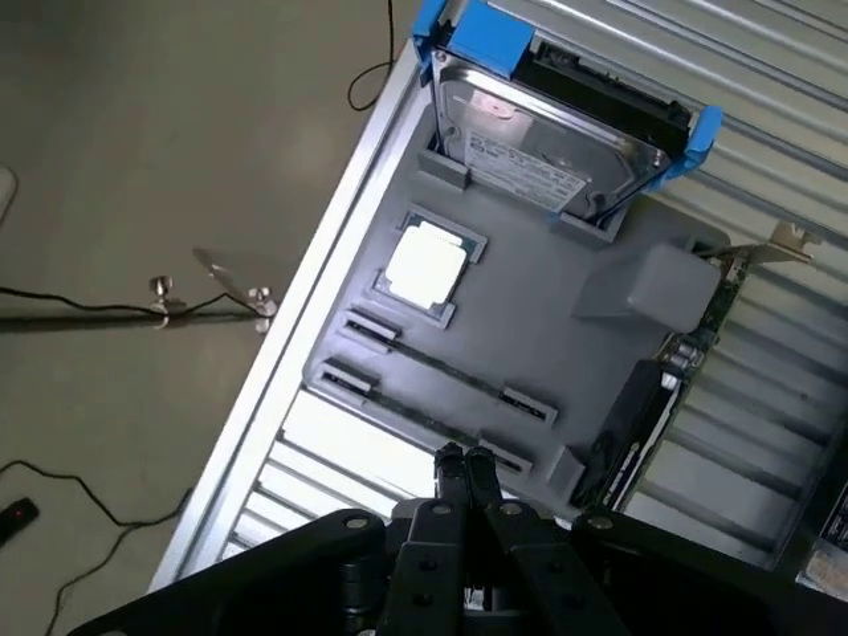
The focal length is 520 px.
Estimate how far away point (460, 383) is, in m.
0.34
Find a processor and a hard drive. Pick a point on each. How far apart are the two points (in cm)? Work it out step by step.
Processor: at (427, 266), depth ≈ 32.8 cm
Hard drive: at (542, 134), depth ≈ 21.0 cm
Offset across the image ≈ 6.1 cm
Depth offset = 32.8 − 21.0 = 11.8 cm
Distance = √(offset across the image² + depth offset²) = √(6.1² + 11.8²) = 13.3 cm
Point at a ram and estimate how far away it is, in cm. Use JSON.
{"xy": [451, 369], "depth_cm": 33.7}
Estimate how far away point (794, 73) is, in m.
0.33
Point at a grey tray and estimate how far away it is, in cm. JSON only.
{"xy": [557, 345], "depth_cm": 33.5}
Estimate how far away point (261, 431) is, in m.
0.36
